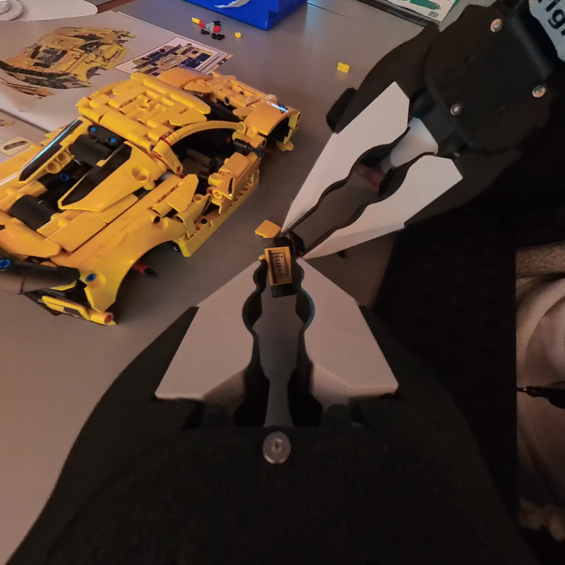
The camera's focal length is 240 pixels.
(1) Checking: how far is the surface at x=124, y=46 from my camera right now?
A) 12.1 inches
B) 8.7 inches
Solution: A
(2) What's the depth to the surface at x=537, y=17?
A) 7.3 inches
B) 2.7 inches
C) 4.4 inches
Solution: C
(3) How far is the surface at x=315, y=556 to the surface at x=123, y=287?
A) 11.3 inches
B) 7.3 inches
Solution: B
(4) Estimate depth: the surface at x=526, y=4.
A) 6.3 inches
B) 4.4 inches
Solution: B
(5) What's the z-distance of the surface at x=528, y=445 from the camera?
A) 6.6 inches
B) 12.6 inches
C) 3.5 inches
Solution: A
